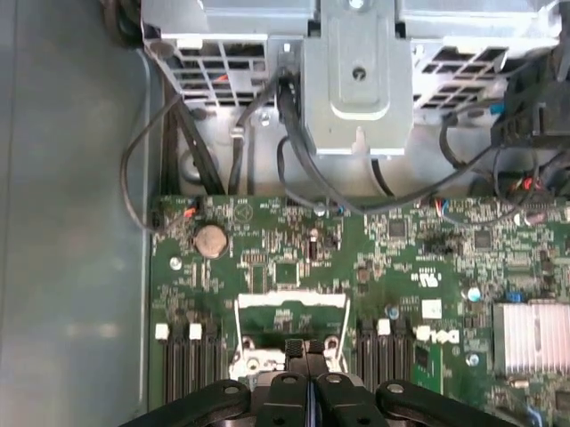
what depth is the green board located at (294, 253) at
Reply in plain English.
Answer:
The estimated depth of the green board located at (294, 253) from the camera is 23.3cm.
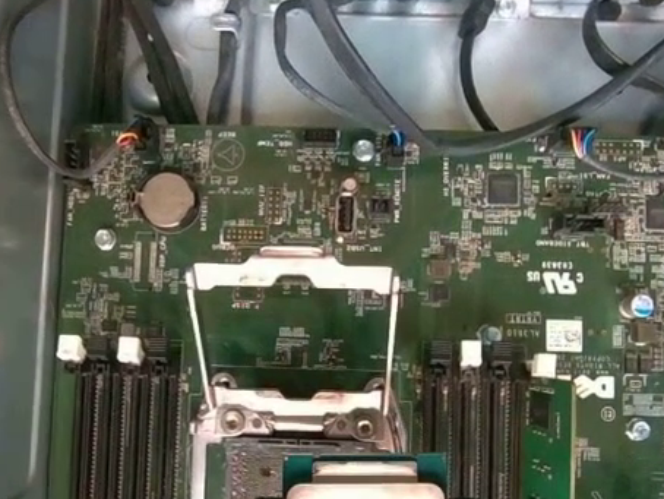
what depth is the surface at (607, 141) at
Reply in plain English.
Answer:
The estimated depth of the surface at (607, 141) from the camera is 21.8cm.
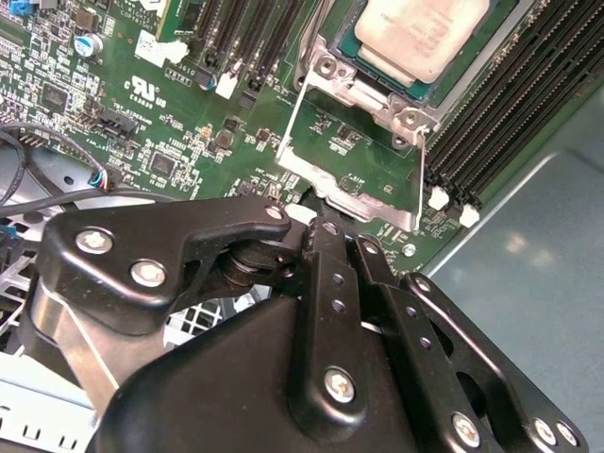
what depth is the bare grey case panel located at (528, 264) at
Reply in plain English.
Answer:
The estimated depth of the bare grey case panel located at (528, 264) from the camera is 16.6cm.
